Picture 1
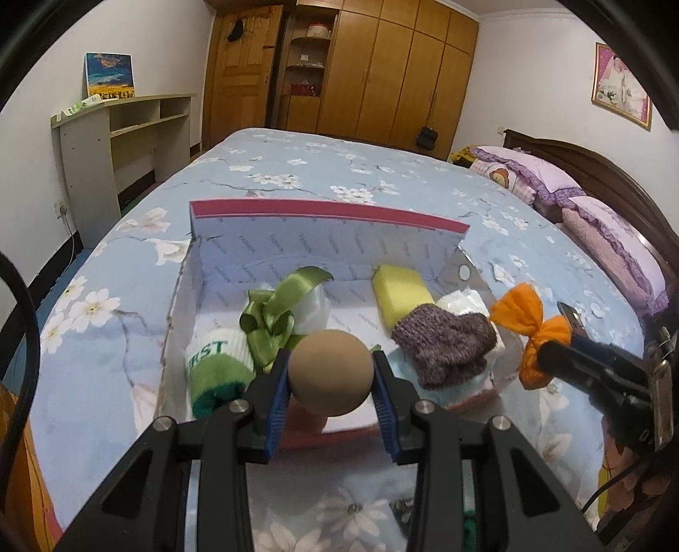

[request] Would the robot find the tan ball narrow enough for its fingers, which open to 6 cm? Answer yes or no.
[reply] yes
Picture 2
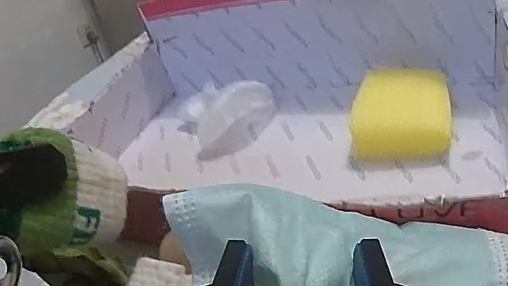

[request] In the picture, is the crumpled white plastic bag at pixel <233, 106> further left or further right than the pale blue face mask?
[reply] left
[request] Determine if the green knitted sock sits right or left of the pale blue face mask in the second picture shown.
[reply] left
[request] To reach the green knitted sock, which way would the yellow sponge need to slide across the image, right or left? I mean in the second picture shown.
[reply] left
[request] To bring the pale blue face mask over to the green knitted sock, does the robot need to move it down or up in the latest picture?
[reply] up
